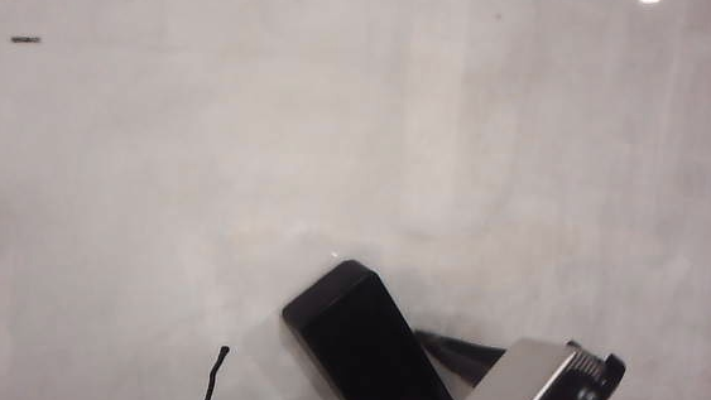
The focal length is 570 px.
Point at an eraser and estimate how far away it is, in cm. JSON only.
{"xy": [370, 367], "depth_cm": 29.6}
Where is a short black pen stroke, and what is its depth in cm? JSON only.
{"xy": [212, 376], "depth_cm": 29.3}
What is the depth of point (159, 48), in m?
0.25
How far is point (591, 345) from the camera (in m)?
0.39
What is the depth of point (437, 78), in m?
0.30
